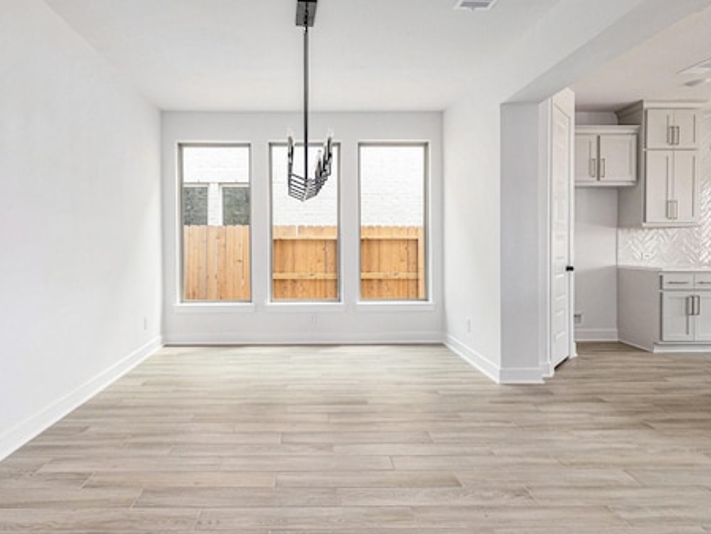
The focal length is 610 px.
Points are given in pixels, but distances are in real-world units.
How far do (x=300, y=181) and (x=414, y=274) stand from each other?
9.66 feet

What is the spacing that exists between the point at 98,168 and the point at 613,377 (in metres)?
4.57

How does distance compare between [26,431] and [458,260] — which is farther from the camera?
[458,260]

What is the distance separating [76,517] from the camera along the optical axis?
2479 mm

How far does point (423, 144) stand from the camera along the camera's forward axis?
720 centimetres

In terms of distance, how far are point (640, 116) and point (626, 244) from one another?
4.77 ft

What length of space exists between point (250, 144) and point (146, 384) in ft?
10.3

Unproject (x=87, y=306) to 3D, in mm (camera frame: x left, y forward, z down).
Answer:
(1972, 4396, 291)

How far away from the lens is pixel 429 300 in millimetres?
7122

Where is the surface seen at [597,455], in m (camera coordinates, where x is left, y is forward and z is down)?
(-1.30, 3.35, 1.01)

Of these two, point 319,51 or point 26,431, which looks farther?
point 319,51

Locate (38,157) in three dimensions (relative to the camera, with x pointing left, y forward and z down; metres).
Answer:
(1.91, 3.59, -0.66)

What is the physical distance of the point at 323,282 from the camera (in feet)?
23.6

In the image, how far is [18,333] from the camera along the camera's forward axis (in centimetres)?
330

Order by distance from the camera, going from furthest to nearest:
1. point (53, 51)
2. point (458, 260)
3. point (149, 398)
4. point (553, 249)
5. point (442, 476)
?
point (458, 260) > point (553, 249) > point (149, 398) > point (53, 51) > point (442, 476)

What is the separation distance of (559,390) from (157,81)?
4.34m

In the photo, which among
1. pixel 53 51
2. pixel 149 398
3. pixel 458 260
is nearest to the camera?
pixel 53 51

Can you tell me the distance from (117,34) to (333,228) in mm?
3490

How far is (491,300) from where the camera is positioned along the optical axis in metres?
5.34

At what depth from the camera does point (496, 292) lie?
5.20 metres

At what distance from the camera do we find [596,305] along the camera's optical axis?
7.28 metres

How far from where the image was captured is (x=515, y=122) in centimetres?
503

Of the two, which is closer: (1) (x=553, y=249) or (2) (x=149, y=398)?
(2) (x=149, y=398)
